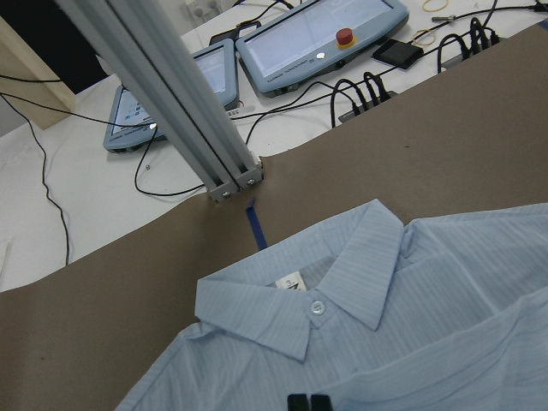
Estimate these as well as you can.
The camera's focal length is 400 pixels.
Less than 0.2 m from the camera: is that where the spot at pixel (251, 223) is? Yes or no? No.
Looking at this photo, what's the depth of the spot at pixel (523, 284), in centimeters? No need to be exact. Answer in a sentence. From where the picture was taken, the spot at pixel (523, 284) is about 31 cm away.
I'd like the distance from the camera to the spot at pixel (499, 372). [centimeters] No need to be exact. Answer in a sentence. From the lens, the spot at pixel (499, 372) is about 28 cm away.
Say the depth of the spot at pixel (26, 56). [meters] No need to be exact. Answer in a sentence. From the viewpoint of this photo, the spot at pixel (26, 56) is 0.90 m away.
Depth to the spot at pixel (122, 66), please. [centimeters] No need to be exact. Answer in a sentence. The estimated depth of the spot at pixel (122, 66) from the camera is 33 cm.
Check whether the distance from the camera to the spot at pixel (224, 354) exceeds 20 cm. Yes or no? Yes.
